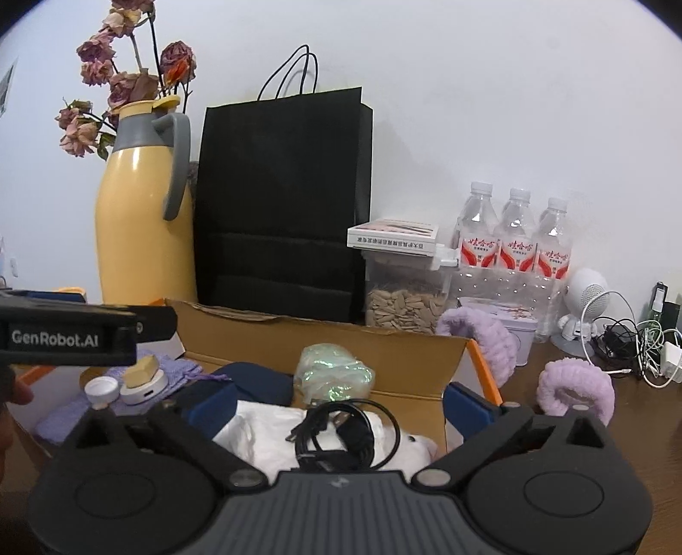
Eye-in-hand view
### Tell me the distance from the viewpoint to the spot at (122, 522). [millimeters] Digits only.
32

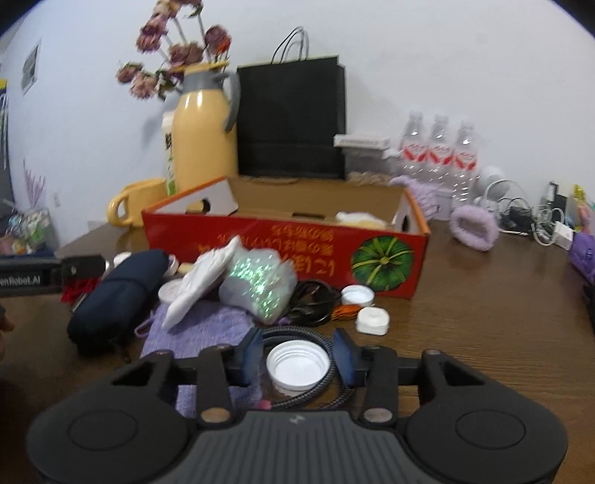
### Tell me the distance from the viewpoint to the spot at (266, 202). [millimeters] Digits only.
490

